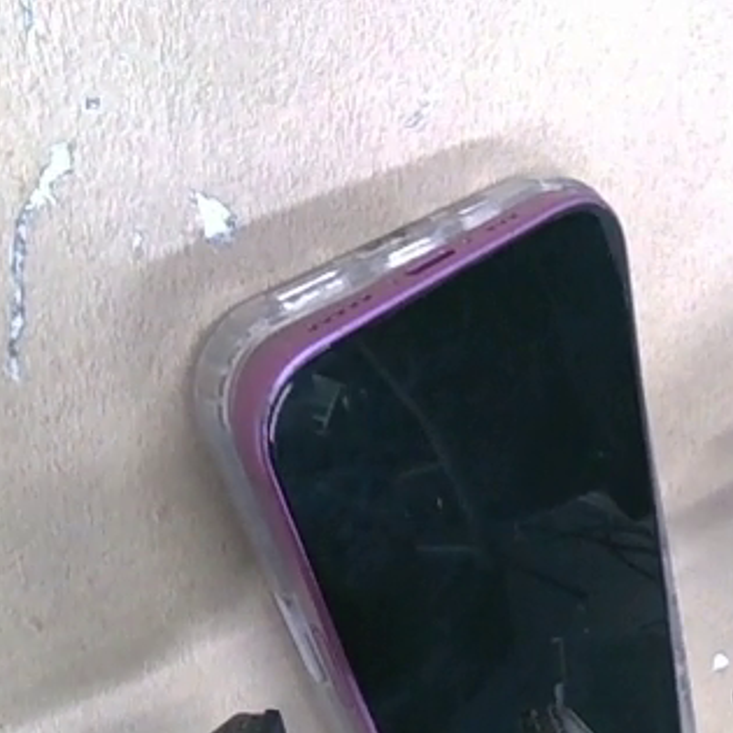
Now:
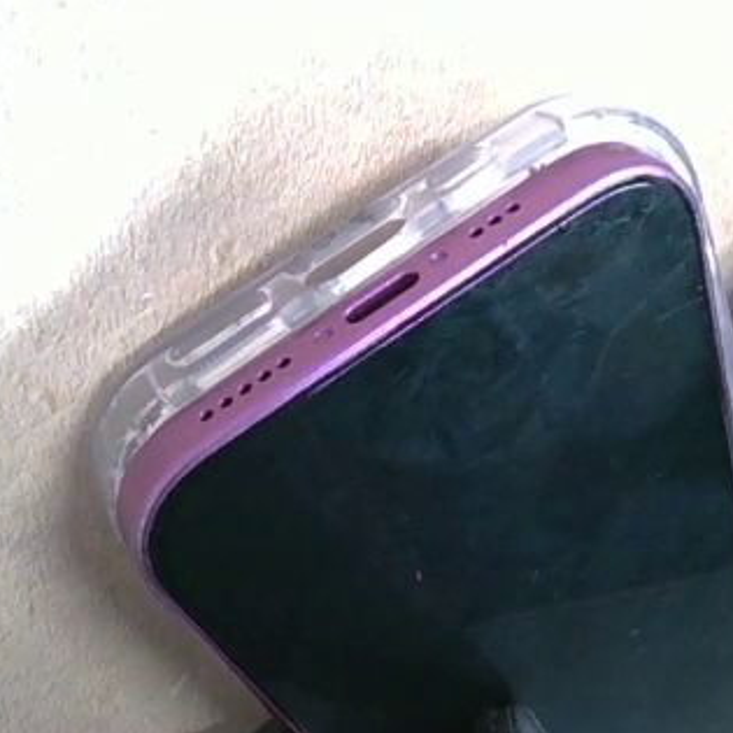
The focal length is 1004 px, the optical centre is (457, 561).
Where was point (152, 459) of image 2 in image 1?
moved
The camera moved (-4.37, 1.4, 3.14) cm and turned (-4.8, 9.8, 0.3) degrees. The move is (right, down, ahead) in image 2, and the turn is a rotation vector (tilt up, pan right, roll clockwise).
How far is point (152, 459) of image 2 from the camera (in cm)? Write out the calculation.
Same point in image 1: it moved, so can't triangulate
Depth by eye ≈ 10.2 cm
